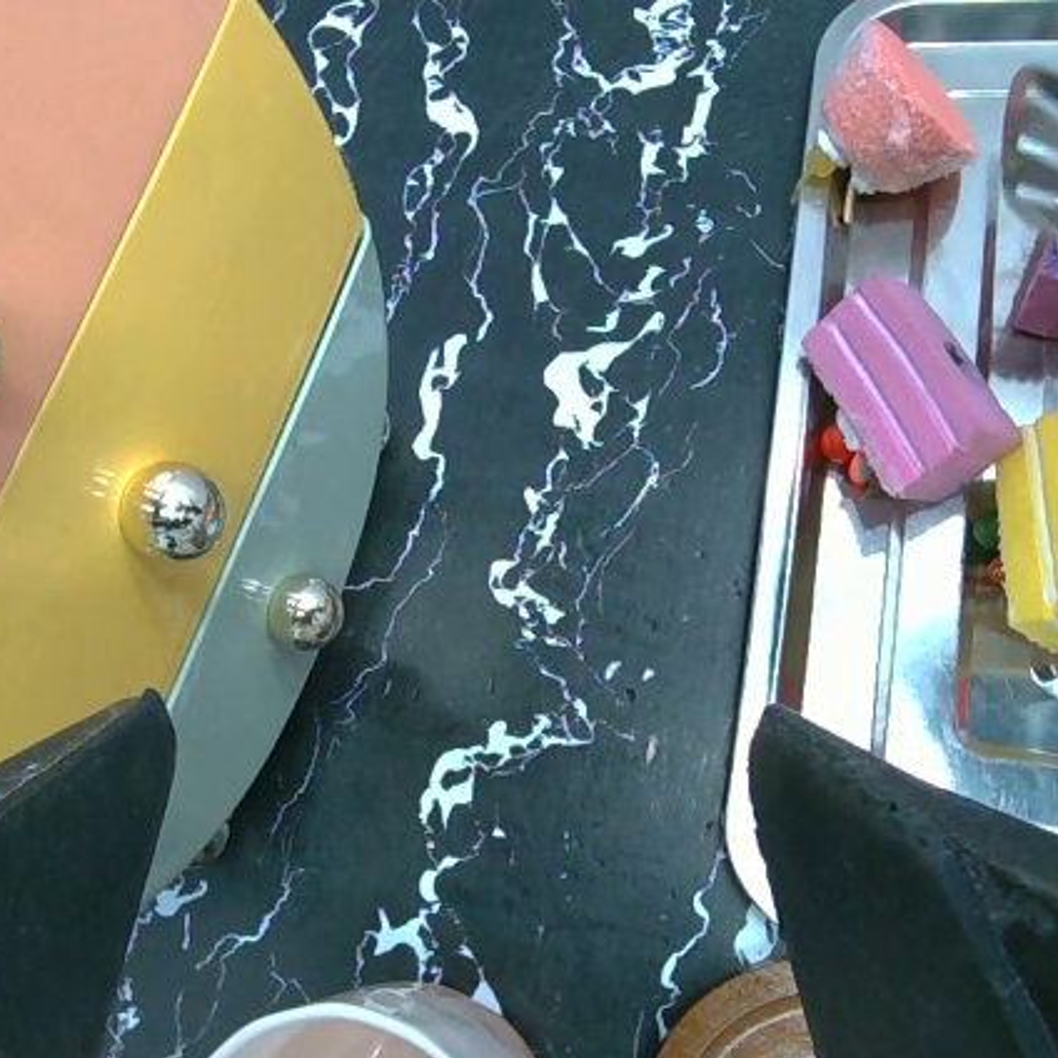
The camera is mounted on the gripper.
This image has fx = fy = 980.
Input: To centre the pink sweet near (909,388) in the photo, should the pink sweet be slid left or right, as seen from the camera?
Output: Left
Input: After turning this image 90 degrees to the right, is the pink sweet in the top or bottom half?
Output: Bottom
